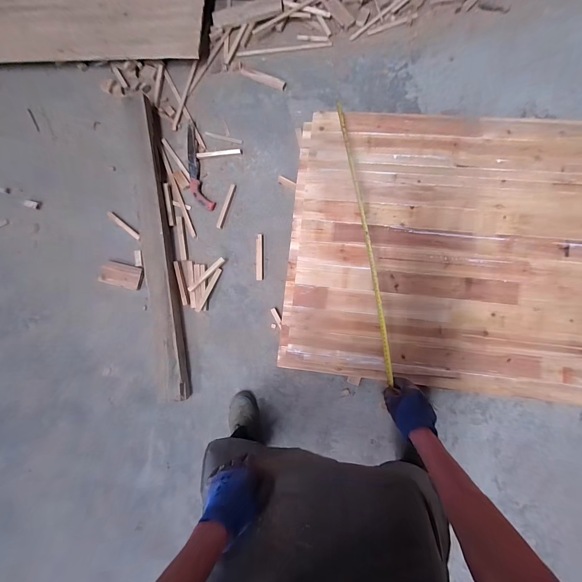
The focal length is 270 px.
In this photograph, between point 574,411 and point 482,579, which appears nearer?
point 482,579

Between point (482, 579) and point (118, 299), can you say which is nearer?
point (482, 579)

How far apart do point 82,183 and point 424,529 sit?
62.27 inches

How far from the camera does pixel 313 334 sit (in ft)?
2.962

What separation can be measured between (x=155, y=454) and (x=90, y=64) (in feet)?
5.622

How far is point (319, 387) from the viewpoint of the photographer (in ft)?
3.211

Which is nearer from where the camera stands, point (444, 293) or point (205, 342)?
point (444, 293)

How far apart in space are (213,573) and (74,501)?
100.4 cm

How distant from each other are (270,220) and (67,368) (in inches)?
40.30

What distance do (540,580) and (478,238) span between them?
0.856m

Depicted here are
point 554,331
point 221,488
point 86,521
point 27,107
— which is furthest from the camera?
point 27,107

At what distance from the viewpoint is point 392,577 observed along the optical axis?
43.1 centimetres

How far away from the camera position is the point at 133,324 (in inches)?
41.67

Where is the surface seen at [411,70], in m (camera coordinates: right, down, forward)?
(0.493, -0.903, 1.100)

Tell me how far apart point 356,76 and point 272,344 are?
1143mm

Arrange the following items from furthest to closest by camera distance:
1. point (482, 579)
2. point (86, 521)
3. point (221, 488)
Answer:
point (86, 521) → point (221, 488) → point (482, 579)

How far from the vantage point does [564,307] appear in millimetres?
854

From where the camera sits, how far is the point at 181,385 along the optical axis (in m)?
0.981

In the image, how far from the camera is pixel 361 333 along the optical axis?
88.4 centimetres

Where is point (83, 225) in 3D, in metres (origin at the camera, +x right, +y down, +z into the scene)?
(-0.872, -0.275, 1.130)

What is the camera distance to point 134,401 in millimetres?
1049

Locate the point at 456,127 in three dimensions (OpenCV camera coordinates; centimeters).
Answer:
(58.4, -57.7, 95.2)

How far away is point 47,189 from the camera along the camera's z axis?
1163mm
